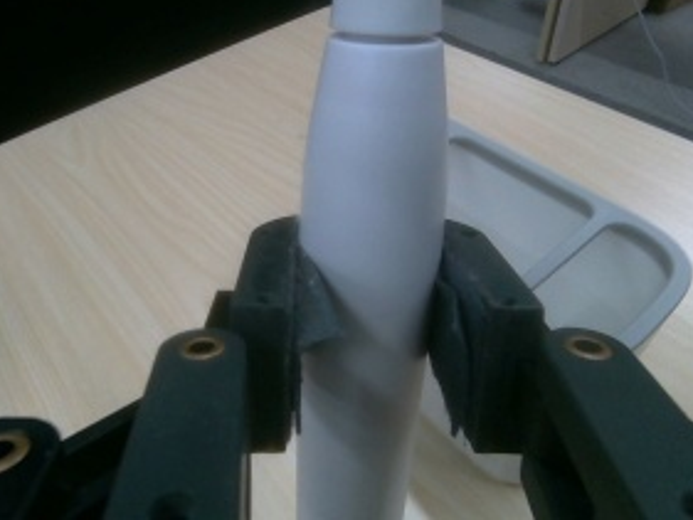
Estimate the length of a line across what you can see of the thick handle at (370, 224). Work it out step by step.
Real size ≈ 2.4 cm
Edges: (299, 221), (442, 227)
Size in pixels = √((442 - 299)² + (227 - 221)²) = 143 px
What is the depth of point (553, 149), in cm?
39.8
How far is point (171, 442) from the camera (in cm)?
5.3
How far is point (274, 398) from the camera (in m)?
0.073
